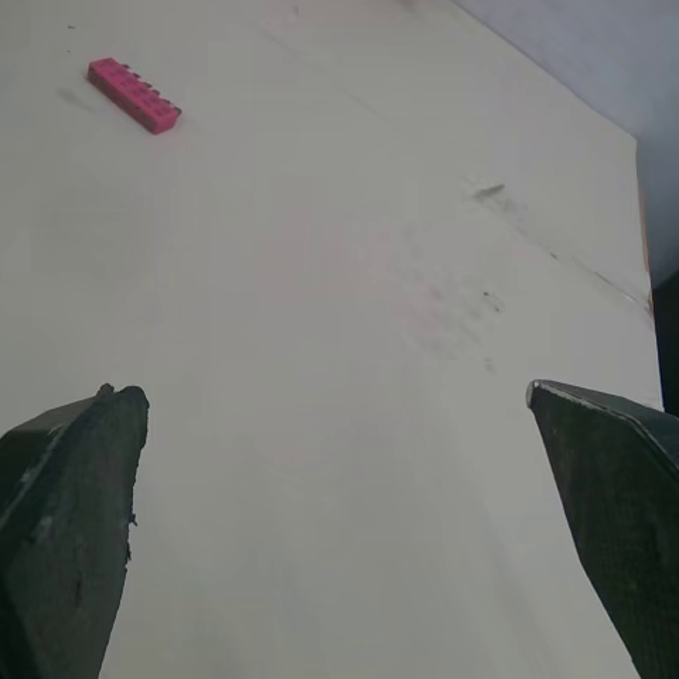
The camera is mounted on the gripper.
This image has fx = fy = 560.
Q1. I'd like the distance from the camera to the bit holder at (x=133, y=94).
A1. 26.2 centimetres.

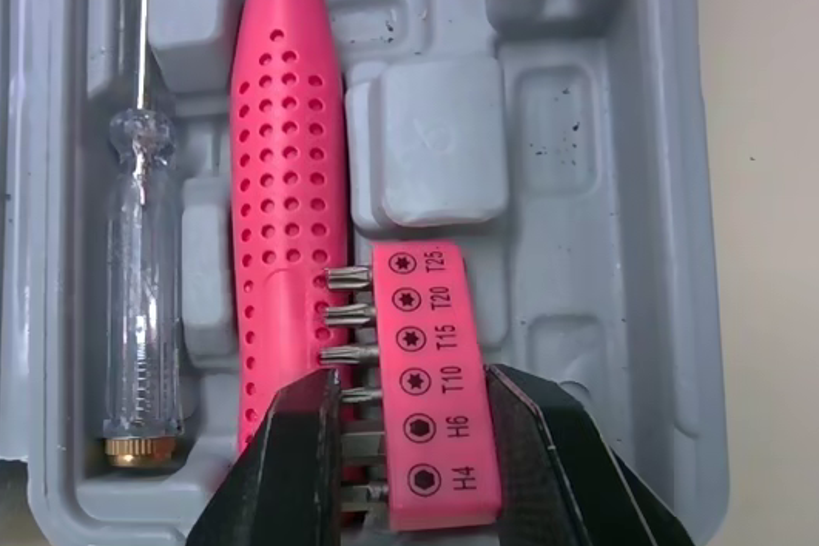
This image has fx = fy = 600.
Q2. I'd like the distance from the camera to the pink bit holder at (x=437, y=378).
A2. 9.7 centimetres.

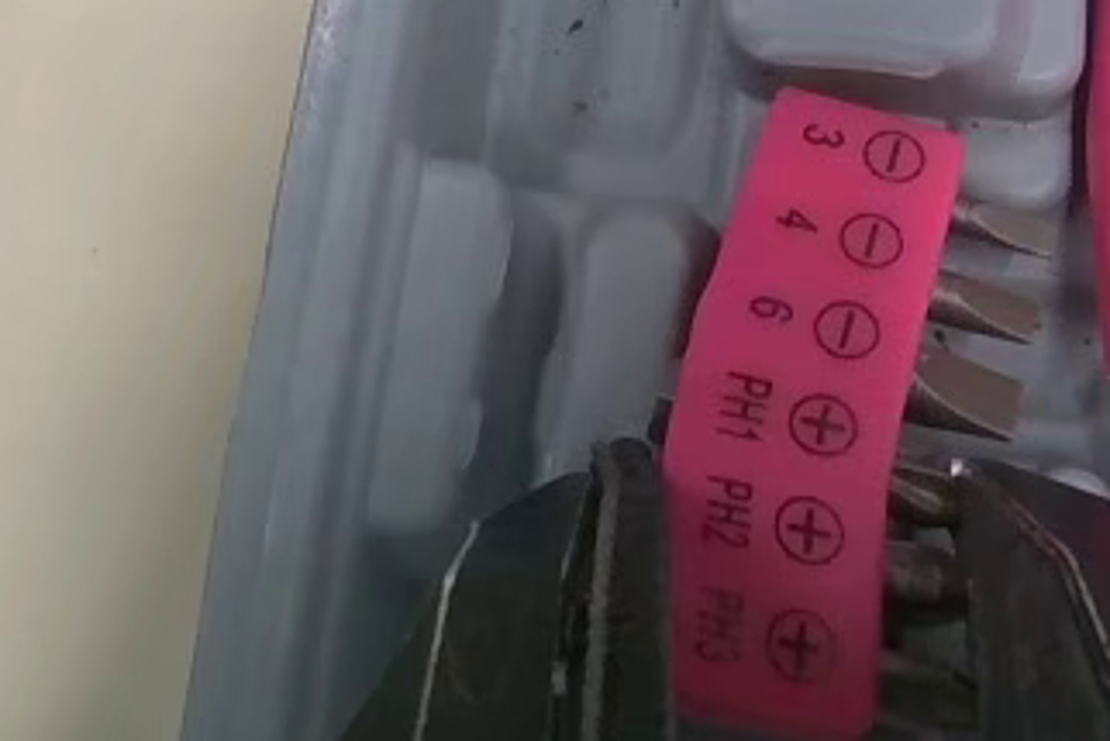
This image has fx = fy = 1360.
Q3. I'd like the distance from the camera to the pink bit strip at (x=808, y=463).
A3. 9.5 centimetres.

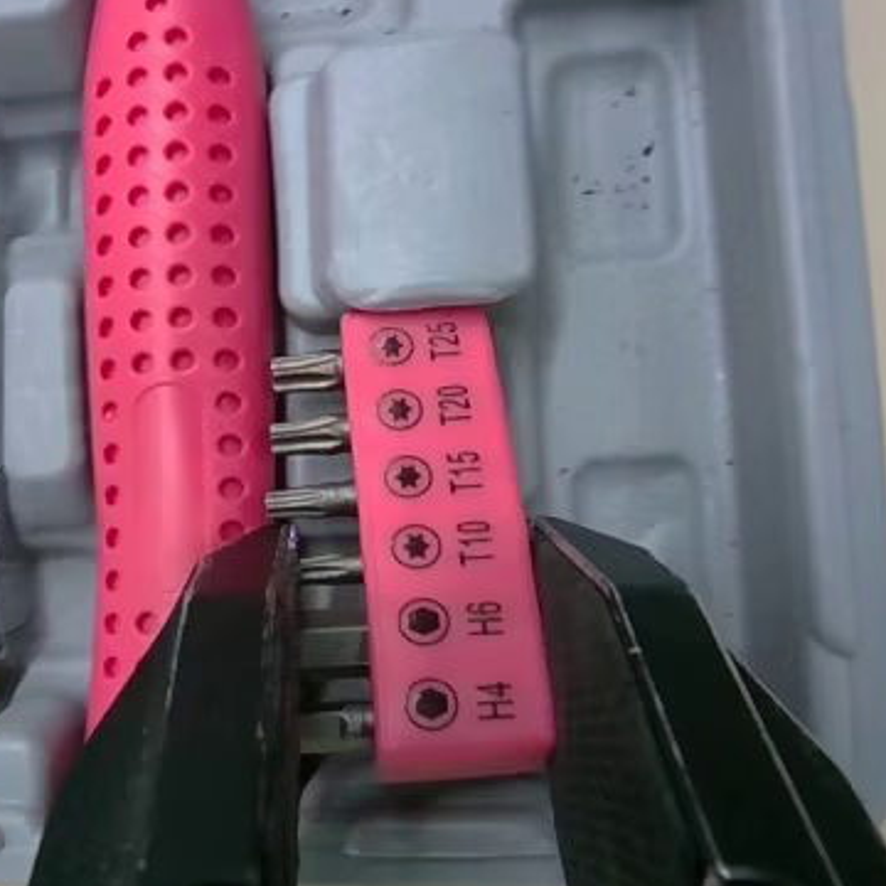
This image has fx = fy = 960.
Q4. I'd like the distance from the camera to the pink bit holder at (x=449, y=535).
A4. 9.6 centimetres.

